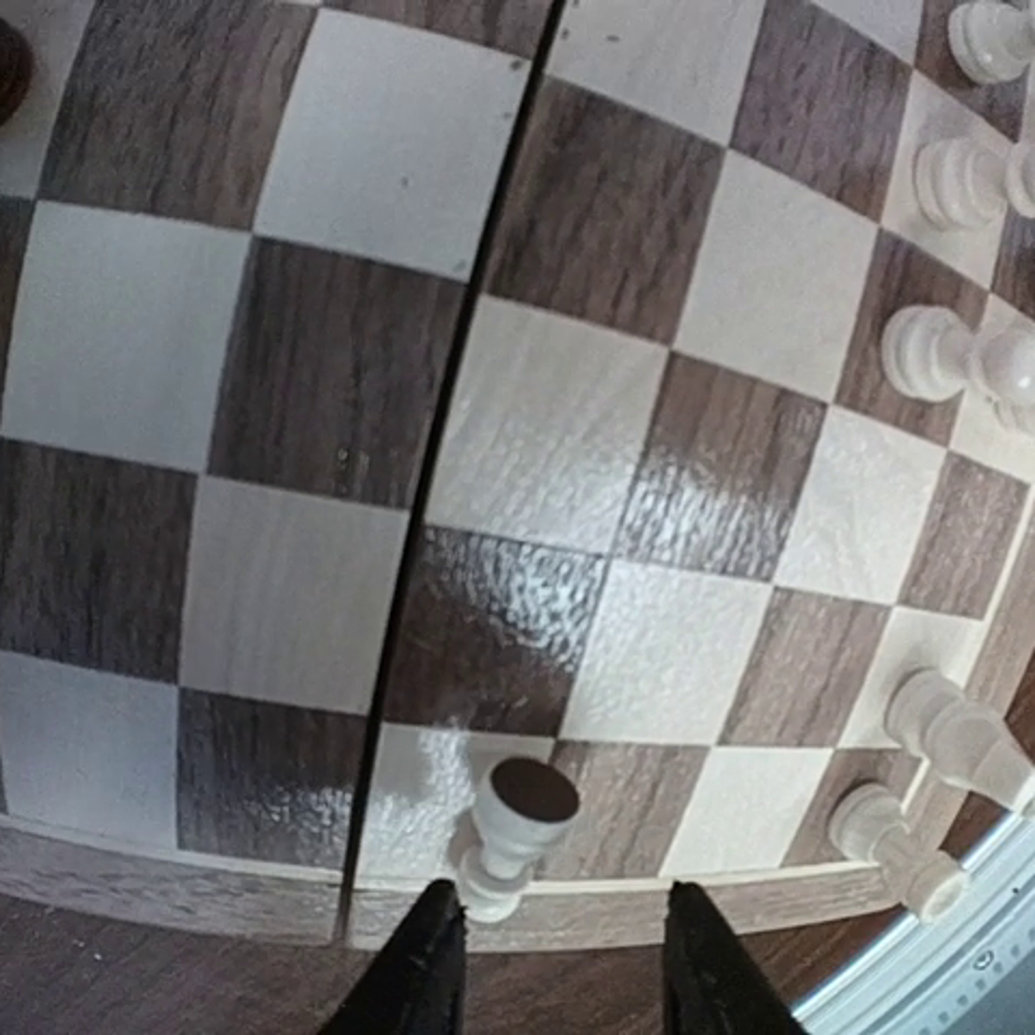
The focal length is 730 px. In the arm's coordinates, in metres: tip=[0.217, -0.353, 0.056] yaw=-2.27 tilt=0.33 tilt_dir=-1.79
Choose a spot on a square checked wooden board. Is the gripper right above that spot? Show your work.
Square checked wooden board: at (302, 238)
Spot straight below the gripper: (525, 819)
Gap right in the picture: about -0.028 m
Gap up in the picture: about 0.090 m
Picture right, in the arm's axes = (cos(yaw), sin(yaw)) = (cos(-2.27), sin(-2.27)) = (-0.644, -0.765)
Picture up, in the arm's axes = (-sin(yaw), cos(yaw)) = (0.765, -0.644)
Move = gap right * picture right + gap up * picture up = -0.028 * (-0.644, -0.765) + 0.090 * (0.765, -0.644) = (0.087, -0.037) m
New position = tip + move = (0.217, -0.353) + (0.087, -0.037) = (0.304, -0.390) m
Length of the move = sqrt(0.087^2 + (-0.037)^2) = 0.095 m
Lined up (within 0.02 m)? 0.095 >= 0.02, so no
